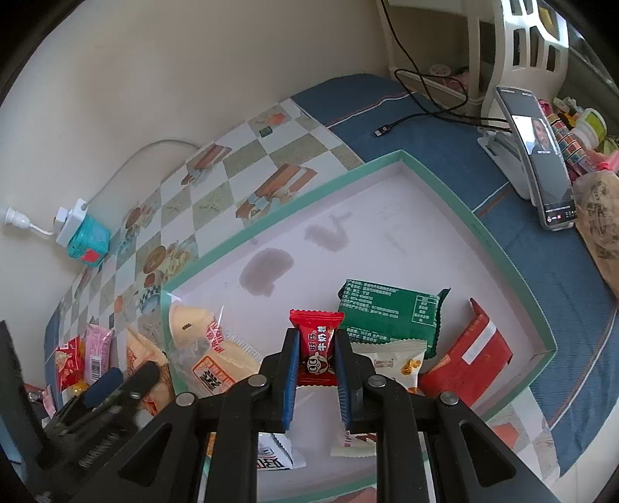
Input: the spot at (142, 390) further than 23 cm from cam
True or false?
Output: False.
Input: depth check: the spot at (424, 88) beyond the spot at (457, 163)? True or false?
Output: True.
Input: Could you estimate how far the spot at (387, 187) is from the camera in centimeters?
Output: 22.2 cm.
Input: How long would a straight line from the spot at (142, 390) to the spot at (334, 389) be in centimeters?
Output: 14.4 cm.
